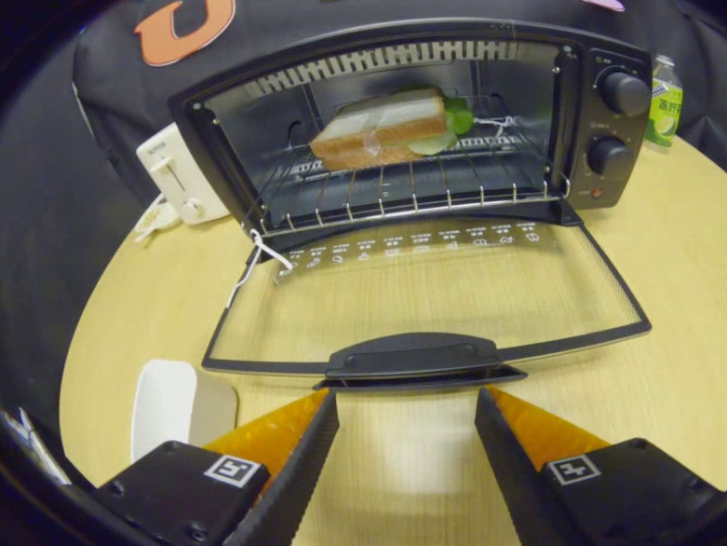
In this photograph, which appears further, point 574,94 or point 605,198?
point 605,198

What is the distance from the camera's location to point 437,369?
133 millimetres

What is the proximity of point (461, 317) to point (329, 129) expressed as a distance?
195mm

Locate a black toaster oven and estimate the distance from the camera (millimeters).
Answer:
(605,121), 130 millimeters

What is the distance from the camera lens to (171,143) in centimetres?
26.6

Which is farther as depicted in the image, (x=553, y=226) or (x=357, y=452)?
(x=553, y=226)

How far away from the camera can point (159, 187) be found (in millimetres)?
320

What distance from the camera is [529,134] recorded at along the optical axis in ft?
0.679

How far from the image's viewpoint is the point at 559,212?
0.191m

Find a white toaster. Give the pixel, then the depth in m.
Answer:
(175, 174), 0.304 m

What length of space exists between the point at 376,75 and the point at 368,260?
0.884 feet

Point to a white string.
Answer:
(273, 253)

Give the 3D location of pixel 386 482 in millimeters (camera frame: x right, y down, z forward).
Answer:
(7, 125, 124)

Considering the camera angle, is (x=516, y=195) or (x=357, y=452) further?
(x=516, y=195)

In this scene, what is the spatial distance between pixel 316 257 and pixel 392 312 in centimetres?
9.6

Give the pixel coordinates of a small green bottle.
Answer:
(665, 103)

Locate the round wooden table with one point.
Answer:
[717,327]

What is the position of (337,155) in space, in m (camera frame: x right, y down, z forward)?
(-0.022, -0.100, 0.212)

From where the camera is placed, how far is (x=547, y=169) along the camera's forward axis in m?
0.187

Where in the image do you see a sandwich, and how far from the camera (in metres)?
(382,129), 0.196 metres

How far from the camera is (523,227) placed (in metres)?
0.225

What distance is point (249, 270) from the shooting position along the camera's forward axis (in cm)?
22.6

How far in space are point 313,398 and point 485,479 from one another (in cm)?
10.1
